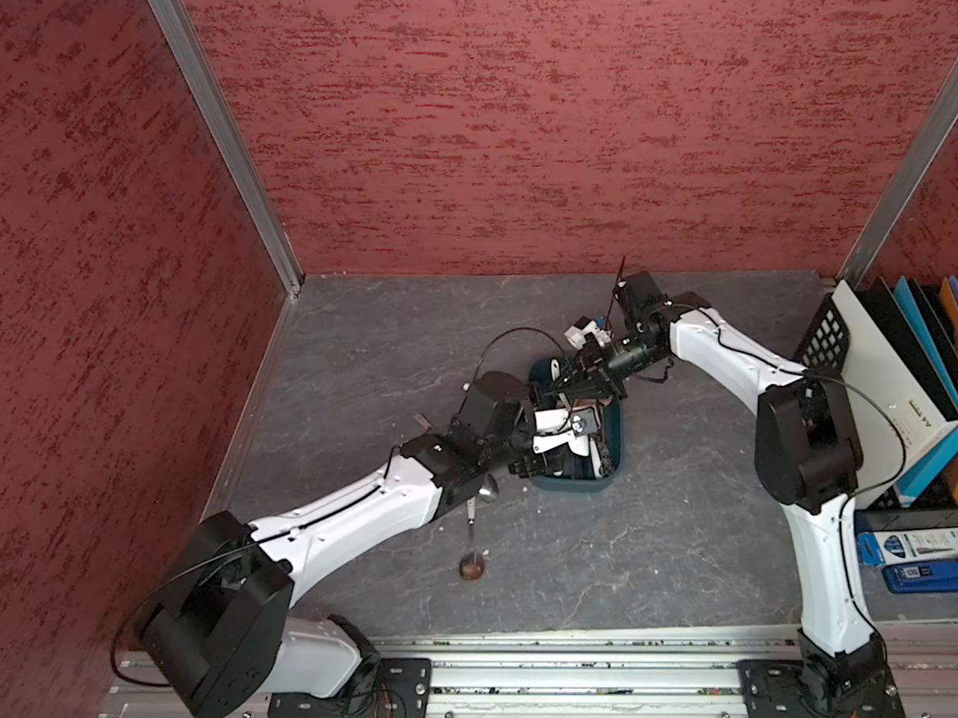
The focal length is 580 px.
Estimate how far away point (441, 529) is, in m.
0.895
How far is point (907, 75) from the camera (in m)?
0.929
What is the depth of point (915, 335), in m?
0.744
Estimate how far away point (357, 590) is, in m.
0.836
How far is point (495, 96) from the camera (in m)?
0.944
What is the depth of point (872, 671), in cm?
66.0
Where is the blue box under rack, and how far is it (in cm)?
(913, 561), 84.5 cm
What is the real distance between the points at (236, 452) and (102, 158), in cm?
52.1
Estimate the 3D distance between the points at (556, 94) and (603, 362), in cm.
45.0
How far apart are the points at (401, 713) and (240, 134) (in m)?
0.934
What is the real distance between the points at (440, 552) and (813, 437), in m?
0.558
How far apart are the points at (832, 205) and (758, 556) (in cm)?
68.1
